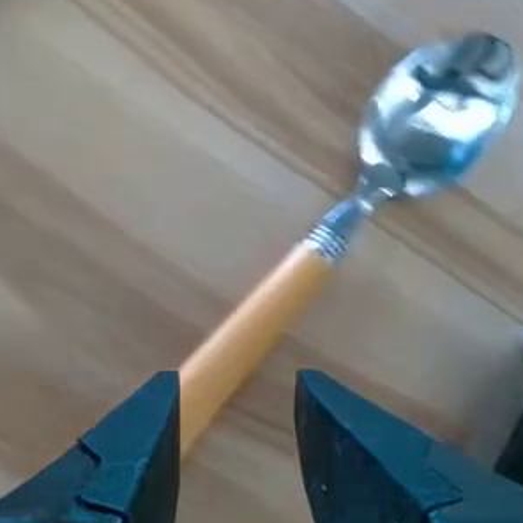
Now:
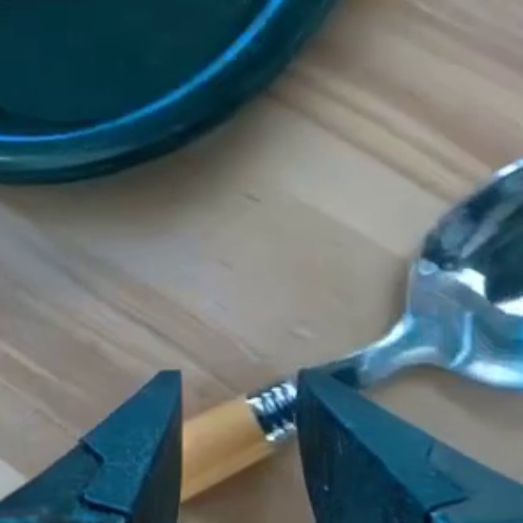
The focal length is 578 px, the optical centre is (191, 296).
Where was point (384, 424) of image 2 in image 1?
on the gripper
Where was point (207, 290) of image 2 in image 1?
out of view
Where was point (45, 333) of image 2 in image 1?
out of view
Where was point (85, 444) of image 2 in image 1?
on the gripper
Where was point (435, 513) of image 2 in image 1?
on the gripper
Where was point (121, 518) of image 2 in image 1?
on the gripper
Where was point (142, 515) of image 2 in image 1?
on the gripper
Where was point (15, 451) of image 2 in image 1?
out of view
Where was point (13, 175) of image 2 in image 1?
out of view
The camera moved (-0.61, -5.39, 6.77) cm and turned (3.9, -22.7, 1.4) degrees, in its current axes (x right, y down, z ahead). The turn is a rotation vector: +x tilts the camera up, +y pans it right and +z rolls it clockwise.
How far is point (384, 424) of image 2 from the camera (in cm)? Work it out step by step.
Match in image 1: it moves with the camera, so can't triangulate
Depth ~ 8.1 cm
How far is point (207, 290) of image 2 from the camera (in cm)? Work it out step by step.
Match in image 1: out of view, so can't triangulate
Depth ~ 13.3 cm
